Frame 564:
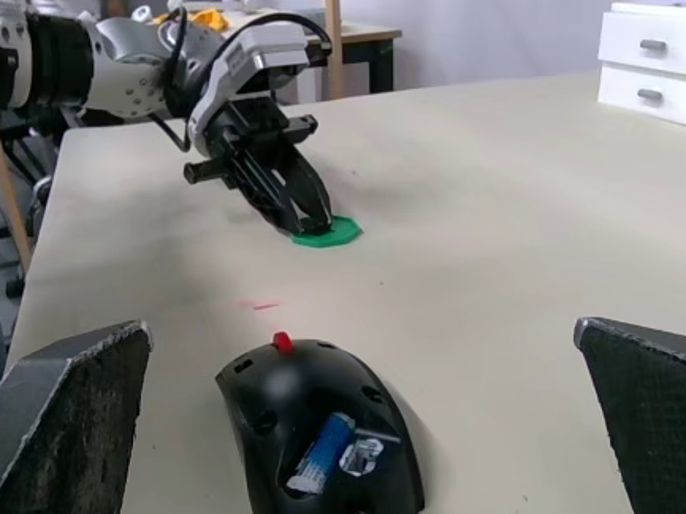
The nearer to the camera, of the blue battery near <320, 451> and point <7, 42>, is the blue battery near <320, 451>.
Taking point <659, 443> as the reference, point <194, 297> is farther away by two hundred seventy-one millimetres.
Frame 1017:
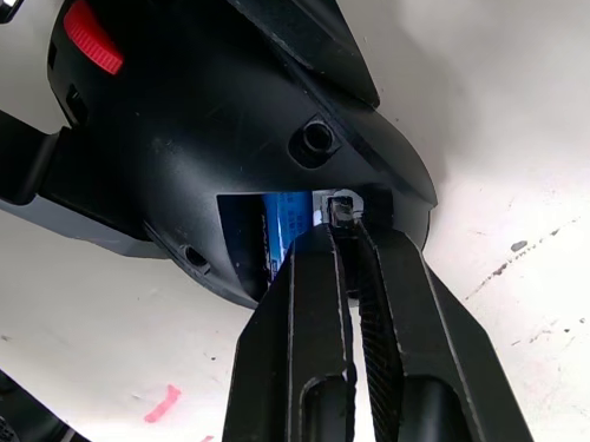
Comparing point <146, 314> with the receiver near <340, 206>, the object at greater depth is point <146, 314>.
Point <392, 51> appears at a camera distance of one hundred thirteen millimetres.
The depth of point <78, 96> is one hundred ten millimetres.
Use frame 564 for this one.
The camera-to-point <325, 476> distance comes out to one hundred ninety-three millimetres.
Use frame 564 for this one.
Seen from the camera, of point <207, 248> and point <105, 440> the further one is point <207, 248>.
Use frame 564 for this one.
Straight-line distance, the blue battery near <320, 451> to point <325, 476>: ten millimetres.
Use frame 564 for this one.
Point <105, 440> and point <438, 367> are two hundred twenty millimetres apart.
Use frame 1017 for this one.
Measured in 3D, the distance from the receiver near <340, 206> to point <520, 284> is sixty-three millimetres.
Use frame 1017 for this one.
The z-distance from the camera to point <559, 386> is one hundred forty-one millimetres.
